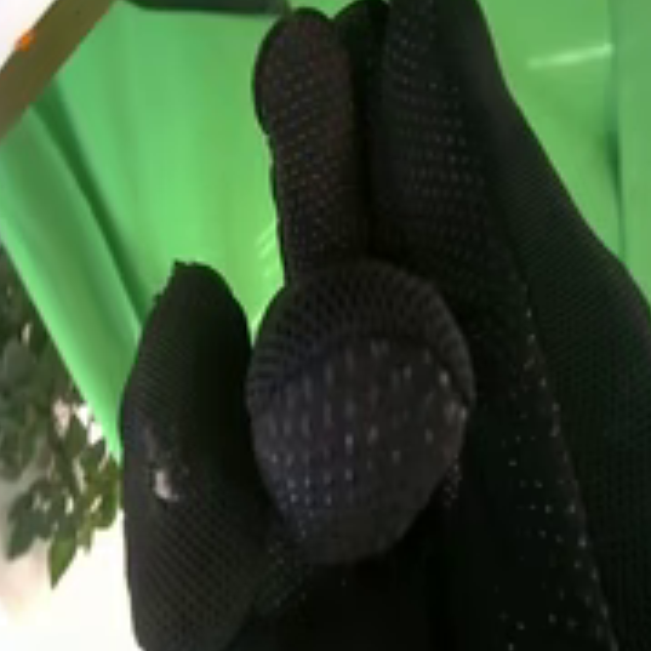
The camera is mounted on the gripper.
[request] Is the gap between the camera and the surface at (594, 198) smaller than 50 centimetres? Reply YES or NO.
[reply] NO.
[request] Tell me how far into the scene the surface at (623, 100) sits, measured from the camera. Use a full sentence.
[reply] Judging by eye, the surface at (623, 100) is 99.4 centimetres from the camera.
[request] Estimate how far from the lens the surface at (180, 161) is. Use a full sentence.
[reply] The distance from the camera to the surface at (180, 161) is 107.6 centimetres.
